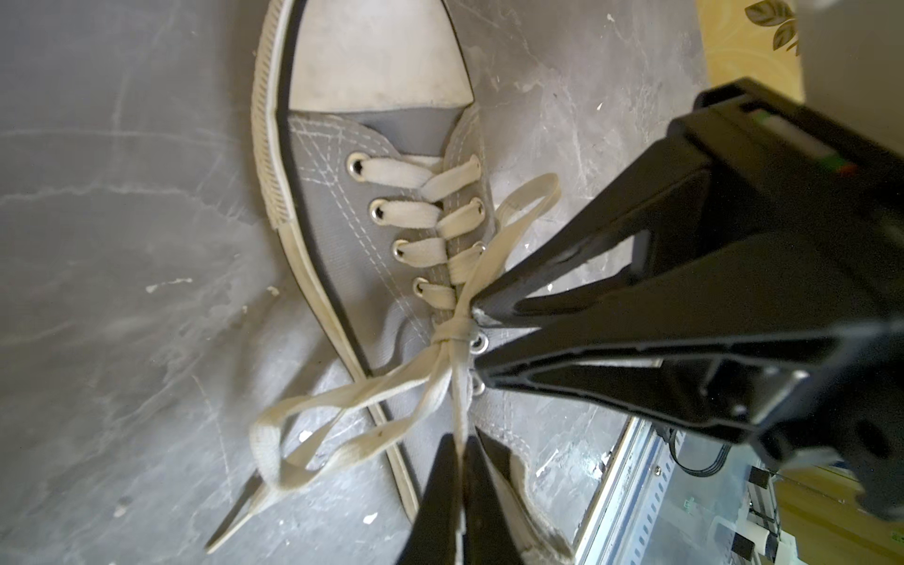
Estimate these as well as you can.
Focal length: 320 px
> left/right distance from the fingertips to the grey canvas sneaker
A rough figure will do. Don't use digits.
three centimetres left
> What left-right and up-down translation of the end effector aligns it with the knot, leaving depth alone? A rough figure will do. Don't use digits.
zero centimetres right and two centimetres up
> how much further forward from the gripper tips to the knot
A rough figure will do. Don't use digits.
three centimetres
> camera view, up or down, to get the fingers pointed at the grey canvas sneaker
up
> Tell me whether the jaws would still fall short of the grey canvas sneaker once pushed 9 centimetres along their axis. Answer yes or no.
no
